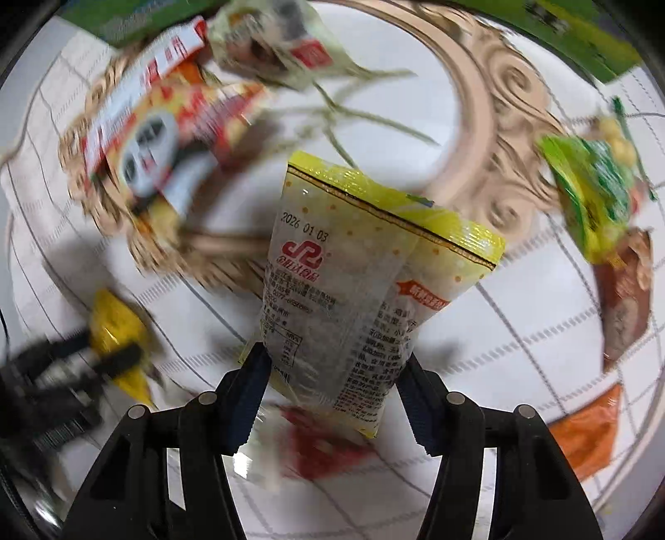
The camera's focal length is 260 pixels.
Depth-wise, which is further back, the point at (340, 206) or the point at (524, 274)?

The point at (524, 274)

For this photo, is the point at (335, 291) or the point at (280, 149) closer to the camera?

The point at (335, 291)

When you look at this picture and think about how far things are from the camera, which would you say is nearer, the point at (366, 486) or the point at (432, 234)?

The point at (432, 234)

what depth is the point at (271, 352) at
(Unit: centimetres)

Around 10.3 centimeters

Please determine how far apart the point at (335, 291) and the point at (340, 206) are. (Unit: centimetres)

Around 2.7 centimeters

